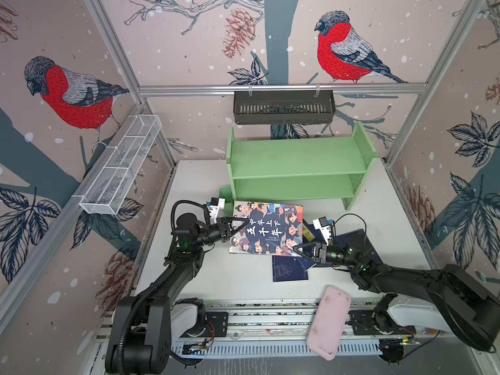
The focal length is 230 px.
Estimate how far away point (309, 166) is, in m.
1.18
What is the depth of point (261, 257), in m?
0.89
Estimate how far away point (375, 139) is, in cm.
116.5
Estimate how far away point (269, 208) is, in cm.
77.2
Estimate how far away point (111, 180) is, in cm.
74.4
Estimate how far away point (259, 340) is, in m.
0.72
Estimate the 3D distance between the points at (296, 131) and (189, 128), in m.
0.53
